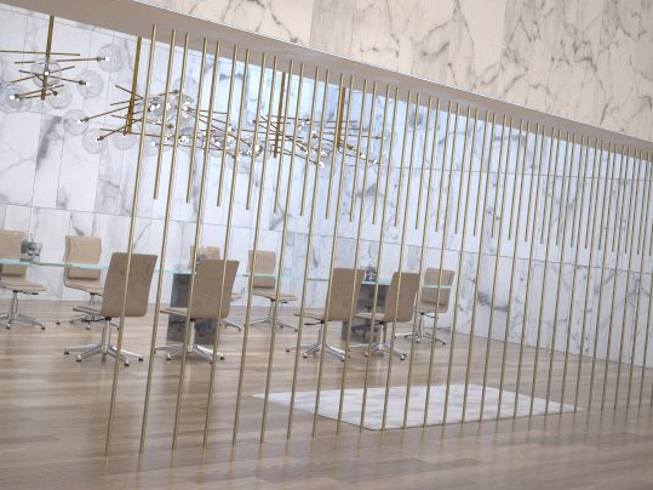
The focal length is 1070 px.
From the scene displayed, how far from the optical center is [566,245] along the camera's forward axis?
15.5 metres

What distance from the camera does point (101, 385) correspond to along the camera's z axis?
330 inches

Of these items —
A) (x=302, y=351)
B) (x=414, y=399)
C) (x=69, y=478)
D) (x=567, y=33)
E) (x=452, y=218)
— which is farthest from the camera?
(x=452, y=218)

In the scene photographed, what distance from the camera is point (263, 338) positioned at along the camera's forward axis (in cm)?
1285

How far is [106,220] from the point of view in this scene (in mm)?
15130

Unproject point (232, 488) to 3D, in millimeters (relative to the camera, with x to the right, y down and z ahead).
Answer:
(-498, 1274, 5693)

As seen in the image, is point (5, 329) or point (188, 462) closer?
point (188, 462)

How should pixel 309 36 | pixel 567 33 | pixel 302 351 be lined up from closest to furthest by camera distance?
pixel 309 36 → pixel 567 33 → pixel 302 351

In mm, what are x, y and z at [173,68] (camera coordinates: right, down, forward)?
(-2259, -2607, 15735)

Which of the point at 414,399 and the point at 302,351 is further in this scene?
the point at 302,351

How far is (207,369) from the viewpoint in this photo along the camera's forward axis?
32.3 feet

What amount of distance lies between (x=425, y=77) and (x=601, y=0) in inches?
94.8

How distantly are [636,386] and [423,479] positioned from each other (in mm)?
6599

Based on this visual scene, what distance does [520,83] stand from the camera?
820 cm

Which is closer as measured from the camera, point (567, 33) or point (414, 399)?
point (567, 33)

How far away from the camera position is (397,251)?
17633 millimetres

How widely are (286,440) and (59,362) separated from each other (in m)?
3.04

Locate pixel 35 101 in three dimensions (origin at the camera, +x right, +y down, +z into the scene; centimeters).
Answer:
(-388, -191, 1414)

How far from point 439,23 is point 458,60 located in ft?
1.09

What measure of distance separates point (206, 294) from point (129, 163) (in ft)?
18.4

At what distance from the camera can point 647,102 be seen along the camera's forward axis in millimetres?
9651

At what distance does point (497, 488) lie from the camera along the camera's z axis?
6416mm

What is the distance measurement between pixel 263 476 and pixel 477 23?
12.0 feet
